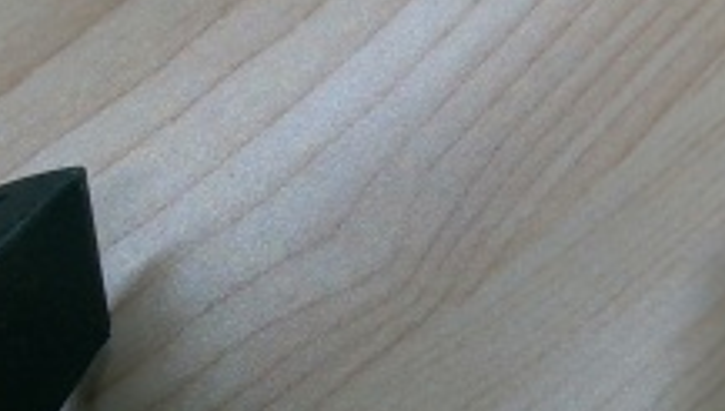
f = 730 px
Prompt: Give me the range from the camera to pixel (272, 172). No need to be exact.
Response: Around 7 cm.

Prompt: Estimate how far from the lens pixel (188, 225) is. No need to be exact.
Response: Around 7 cm.

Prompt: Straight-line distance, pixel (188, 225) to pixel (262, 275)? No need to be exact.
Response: Around 1 cm.

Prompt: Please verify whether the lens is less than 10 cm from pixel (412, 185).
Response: Yep.

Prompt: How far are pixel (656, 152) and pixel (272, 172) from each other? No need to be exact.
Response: Around 4 cm.

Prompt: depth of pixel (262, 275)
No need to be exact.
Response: Around 7 cm.

